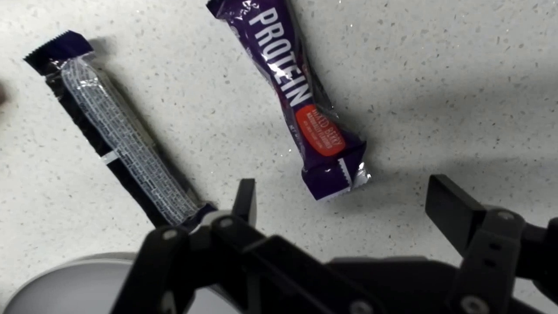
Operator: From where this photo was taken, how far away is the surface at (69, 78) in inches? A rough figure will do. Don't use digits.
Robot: eight inches
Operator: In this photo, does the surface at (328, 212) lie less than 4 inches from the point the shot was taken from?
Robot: no
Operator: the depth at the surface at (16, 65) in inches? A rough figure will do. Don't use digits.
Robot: nine inches
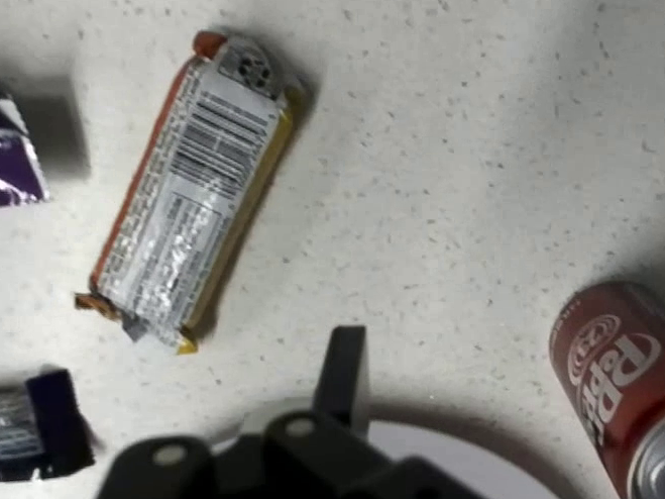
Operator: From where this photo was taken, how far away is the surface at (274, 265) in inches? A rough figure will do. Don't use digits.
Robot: twelve inches
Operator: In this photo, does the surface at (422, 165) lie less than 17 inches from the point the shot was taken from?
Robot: yes
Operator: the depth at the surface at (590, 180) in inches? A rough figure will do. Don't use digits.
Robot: eleven inches
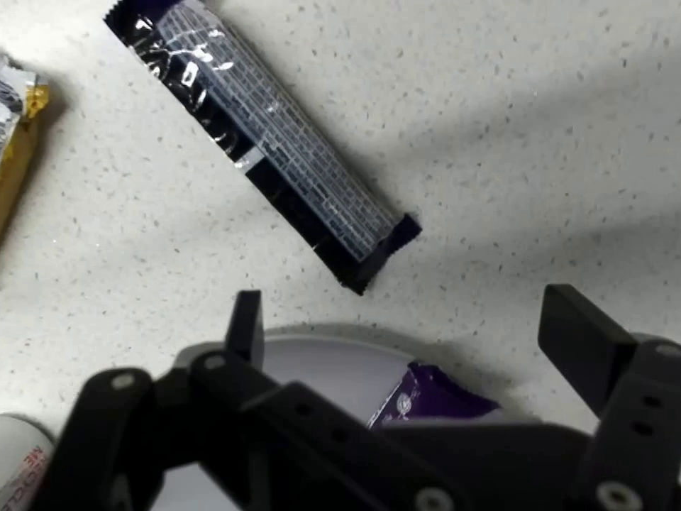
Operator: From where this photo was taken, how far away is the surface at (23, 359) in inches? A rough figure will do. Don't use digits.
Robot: eleven inches
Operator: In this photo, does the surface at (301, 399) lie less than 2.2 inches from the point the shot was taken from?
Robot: no
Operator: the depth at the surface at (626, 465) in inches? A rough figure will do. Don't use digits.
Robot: three inches
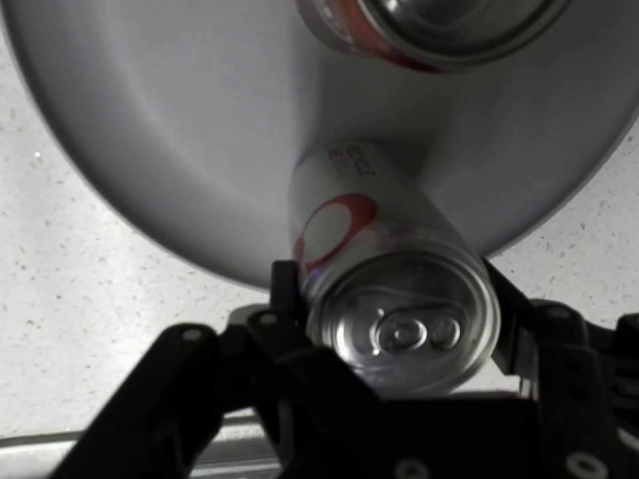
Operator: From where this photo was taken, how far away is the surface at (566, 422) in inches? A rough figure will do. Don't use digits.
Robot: three inches
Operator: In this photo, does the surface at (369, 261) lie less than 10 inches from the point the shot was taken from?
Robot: yes
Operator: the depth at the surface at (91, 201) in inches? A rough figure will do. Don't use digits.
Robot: nine inches
